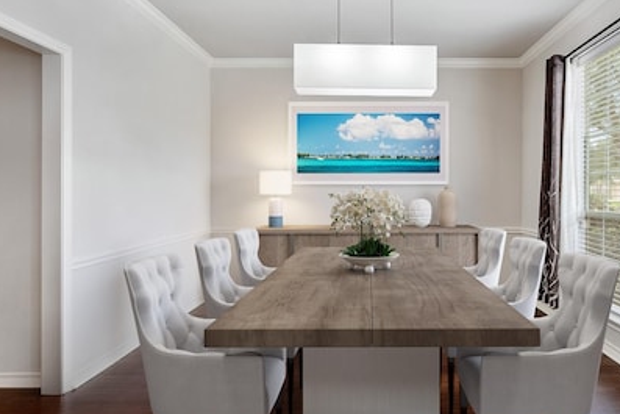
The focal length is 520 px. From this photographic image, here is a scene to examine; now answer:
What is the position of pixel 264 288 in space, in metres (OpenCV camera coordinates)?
(-0.20, 0.38, 2.45)

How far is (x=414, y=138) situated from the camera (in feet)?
18.7

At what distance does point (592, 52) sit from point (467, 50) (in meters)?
1.54

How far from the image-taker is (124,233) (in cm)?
397

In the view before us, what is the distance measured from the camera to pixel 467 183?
5698 millimetres

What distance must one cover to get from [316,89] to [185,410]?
205 centimetres

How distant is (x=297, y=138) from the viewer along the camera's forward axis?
19.2 ft

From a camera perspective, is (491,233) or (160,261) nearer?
(160,261)

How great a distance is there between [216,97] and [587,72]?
388cm

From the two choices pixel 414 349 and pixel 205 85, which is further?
pixel 205 85

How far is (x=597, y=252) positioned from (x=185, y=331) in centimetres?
332

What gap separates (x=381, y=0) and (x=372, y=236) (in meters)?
2.00

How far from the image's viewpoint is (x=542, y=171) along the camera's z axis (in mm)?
4589

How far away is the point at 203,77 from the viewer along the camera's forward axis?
5.76 metres

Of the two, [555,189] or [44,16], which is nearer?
[44,16]

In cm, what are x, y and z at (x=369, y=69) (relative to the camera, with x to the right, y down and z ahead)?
(38, -87, 320)

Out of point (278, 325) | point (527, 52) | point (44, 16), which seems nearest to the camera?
point (278, 325)

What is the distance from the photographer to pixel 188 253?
5403 mm

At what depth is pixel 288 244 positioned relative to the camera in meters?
5.25

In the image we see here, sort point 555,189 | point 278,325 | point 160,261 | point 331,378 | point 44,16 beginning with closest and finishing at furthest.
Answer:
1. point 278,325
2. point 331,378
3. point 160,261
4. point 44,16
5. point 555,189

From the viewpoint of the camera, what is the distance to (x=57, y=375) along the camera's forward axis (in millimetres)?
3331

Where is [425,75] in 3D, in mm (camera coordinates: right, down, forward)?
(745, -842, 3216)

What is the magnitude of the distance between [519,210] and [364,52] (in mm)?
3355
